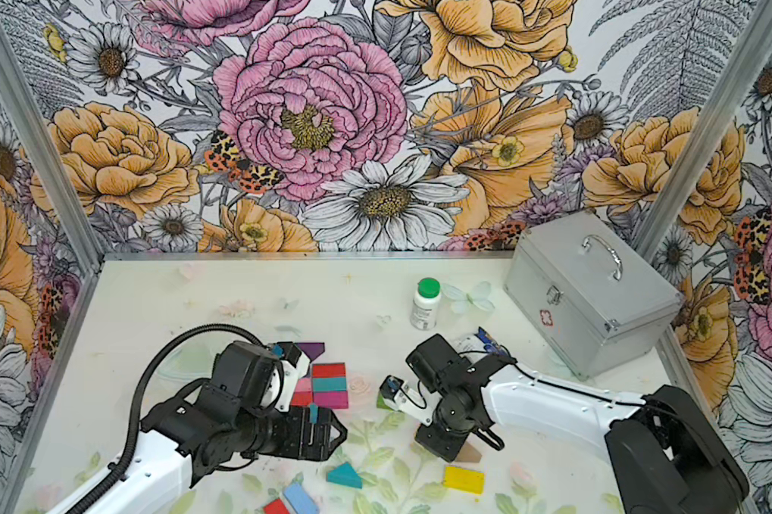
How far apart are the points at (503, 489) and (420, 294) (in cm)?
36.3
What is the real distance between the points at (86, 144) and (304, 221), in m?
0.438
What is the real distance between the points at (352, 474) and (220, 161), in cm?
62.6
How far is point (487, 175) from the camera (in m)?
1.128
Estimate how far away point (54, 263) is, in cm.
113.1
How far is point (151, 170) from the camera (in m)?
1.111
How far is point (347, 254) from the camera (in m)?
1.284
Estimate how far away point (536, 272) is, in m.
1.050
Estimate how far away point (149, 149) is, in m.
1.076
